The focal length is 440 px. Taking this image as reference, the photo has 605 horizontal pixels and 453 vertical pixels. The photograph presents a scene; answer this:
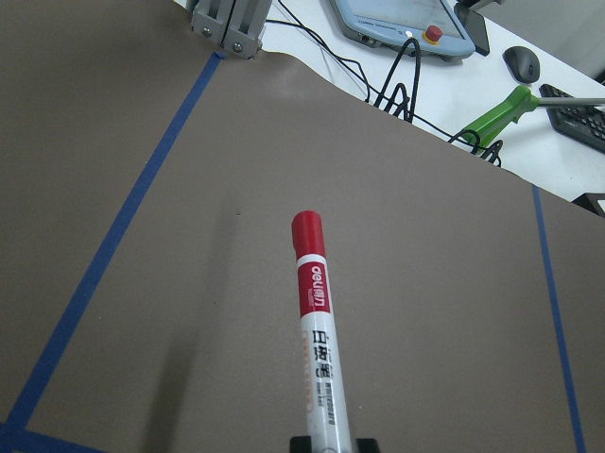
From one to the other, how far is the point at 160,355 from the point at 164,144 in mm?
170

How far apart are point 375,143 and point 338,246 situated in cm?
14.7

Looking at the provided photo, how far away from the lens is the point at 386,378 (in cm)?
32.2

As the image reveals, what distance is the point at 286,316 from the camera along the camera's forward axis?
0.317 m

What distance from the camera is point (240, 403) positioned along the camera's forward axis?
0.894ft

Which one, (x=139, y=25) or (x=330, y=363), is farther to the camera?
(x=139, y=25)

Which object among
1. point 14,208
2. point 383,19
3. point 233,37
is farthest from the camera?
point 383,19

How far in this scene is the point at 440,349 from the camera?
35.5 centimetres

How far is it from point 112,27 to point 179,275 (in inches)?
9.94

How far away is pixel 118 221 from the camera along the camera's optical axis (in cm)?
30.5

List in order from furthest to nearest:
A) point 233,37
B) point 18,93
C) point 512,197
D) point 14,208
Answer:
point 512,197, point 233,37, point 18,93, point 14,208

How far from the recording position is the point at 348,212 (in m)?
0.395

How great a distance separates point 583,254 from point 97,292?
1.670ft

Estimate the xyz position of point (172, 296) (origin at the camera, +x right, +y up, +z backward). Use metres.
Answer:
(-0.086, -0.046, -0.292)

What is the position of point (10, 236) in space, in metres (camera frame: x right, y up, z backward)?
(-0.181, -0.005, -0.272)

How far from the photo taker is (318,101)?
0.460 meters

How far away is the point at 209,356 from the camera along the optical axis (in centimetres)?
28.1

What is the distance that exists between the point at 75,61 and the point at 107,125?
0.231 feet

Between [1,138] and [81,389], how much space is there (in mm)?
184

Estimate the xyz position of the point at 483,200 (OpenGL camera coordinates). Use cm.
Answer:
(20.0, 3.1, -48.4)

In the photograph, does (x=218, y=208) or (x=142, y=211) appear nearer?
(x=142, y=211)

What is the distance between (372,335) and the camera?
33.7cm

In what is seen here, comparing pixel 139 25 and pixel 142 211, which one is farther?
pixel 139 25
